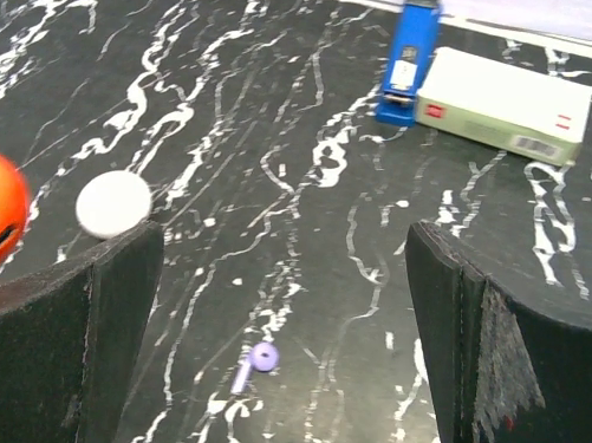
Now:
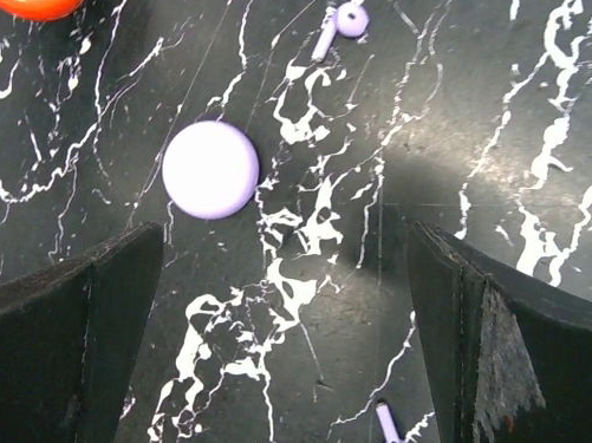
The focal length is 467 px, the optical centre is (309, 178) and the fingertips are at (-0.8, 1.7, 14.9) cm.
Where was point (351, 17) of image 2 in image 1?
[265, 355]
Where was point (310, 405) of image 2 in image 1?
out of view
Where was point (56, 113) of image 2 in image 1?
out of view
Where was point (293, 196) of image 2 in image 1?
out of view
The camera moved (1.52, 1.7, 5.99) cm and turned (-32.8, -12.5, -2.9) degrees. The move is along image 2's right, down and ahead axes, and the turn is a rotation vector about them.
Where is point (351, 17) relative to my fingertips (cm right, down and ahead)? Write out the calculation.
In image 1: (265, 355)
Lens distortion: small
Corrected for the turn = (265, 355) rotated by (32.8, 12.5, 2.9) degrees = (368, 78)
Shift in y = 78 − 17 = 61 px
Pixels from centre = 78 − 178 = -100 px
Depth = (focal length × move down − pixels from centre × move ahead) ÷ shift = (467 × 1.7 − (-100) × 5.99) ÷ 61 = (793.9 − (-599)) ÷ 61 = 1392.9 ÷ 61 = 22.8 cm
Right of the camera = (x − centre x) × depth ÷ focal length = (351 − 309) × 22.8 ÷ 467 = 2.1 cm
Down from the camera = (y − centre y) × depth ÷ focal length = (17 − 178) × 22.8 ÷ 467 = -7.9 cm
From the fingertips = (right, down, depth) − fingertips = (2.1, -7.9, 22.8) − (-0.8, 1.7, 14.9) = (2.9, -9.6, 7.9) cm
Would the fingertips close on that exact spot? no
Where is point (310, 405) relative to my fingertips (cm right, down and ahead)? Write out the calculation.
In image 1: out of view, so can't triangulate
Depth ≈ 23.9 cm
Right of the camera ≈ 0.0 cm
Down from the camera ≈ 11.8 cm
From the fingertips = (right, down, depth) − fingertips = (0.0, 11.8, 23.9) − (-0.8, 1.7, 14.9) = (0.8, 10.1, 9.0) cm
Would the fingertips close on that exact spot? no
